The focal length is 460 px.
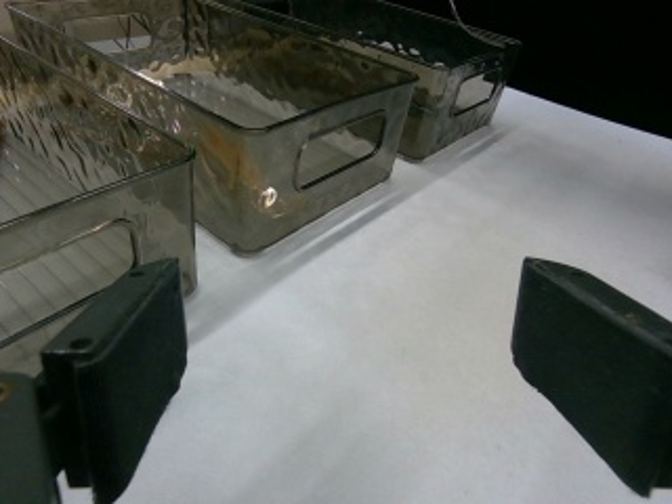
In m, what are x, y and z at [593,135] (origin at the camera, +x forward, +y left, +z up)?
(0.479, -0.263, 0.120)

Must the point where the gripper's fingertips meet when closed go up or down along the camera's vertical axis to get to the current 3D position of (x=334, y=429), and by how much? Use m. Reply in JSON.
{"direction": "down", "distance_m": 0.063}

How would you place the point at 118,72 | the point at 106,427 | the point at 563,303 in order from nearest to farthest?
the point at 106,427 → the point at 563,303 → the point at 118,72

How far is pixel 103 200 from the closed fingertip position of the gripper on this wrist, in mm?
98

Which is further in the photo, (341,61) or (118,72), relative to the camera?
(341,61)

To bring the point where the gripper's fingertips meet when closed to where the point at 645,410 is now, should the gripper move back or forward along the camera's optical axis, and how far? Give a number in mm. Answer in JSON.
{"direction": "back", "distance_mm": 43}

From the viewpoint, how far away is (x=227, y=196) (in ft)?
0.774

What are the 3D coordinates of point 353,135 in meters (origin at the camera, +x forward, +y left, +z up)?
(0.356, -0.013, 0.091)

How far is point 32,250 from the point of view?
0.143 metres

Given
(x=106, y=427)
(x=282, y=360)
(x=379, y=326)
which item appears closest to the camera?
(x=106, y=427)

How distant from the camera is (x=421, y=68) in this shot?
0.332 meters

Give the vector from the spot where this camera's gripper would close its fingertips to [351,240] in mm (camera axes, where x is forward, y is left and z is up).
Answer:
(168, -6, 15)

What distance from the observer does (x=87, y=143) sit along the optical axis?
24.3 centimetres

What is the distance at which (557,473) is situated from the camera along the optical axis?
182mm

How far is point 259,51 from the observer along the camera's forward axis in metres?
0.383

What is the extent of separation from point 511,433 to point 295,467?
0.092 m

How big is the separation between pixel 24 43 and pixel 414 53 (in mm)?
359

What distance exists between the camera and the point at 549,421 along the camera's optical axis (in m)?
0.200

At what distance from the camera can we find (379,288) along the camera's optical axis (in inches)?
9.89

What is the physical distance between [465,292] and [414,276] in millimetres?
29

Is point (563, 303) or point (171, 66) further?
point (171, 66)

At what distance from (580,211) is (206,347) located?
29.5cm

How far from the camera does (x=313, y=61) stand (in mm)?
350

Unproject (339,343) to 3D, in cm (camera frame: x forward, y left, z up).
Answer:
(21.7, -0.1, -4.3)

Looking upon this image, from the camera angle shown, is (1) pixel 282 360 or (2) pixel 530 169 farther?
(2) pixel 530 169

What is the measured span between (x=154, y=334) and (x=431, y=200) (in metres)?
0.279

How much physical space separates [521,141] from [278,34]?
24.6 centimetres
